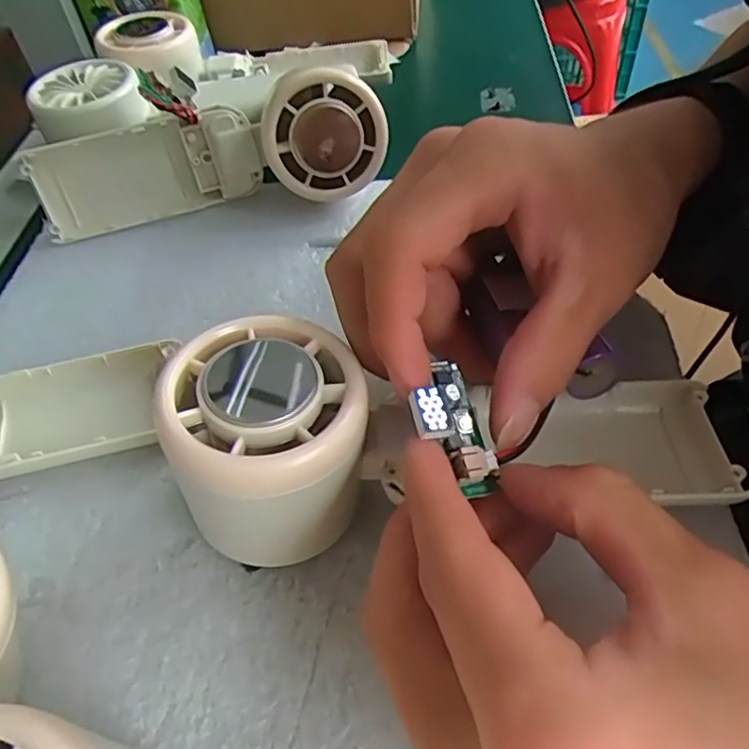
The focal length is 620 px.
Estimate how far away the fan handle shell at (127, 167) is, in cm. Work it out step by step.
Opposite edges: (38, 197), (258, 142)
Actual size ≈ 10.7 cm
Size in the image = √((258 − 38)² + (197 − 142)²) = 227 px
Depth = focal length × actual size ÷ size in the image = 620 × 10.7 ÷ 227 = 29.2 cm
